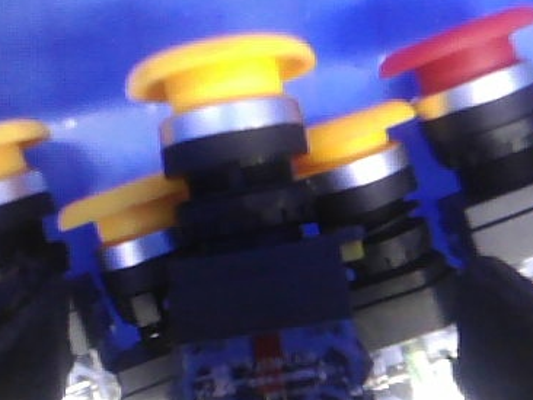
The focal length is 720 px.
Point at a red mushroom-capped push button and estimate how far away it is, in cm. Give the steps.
Position in the image: (476, 48)
Endpoints: (455, 28), (474, 79)
Size in pixels = sqrt((474 - 455)^2 + (79 - 28)^2) = 54 px
Physical size ≈ 1.1 cm
Depth = focal length * physical size / size in pixels = 720 * 1.1 / 54 = 14.7 cm
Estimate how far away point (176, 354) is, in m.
0.121
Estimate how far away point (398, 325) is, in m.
0.146
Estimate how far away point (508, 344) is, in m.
0.097
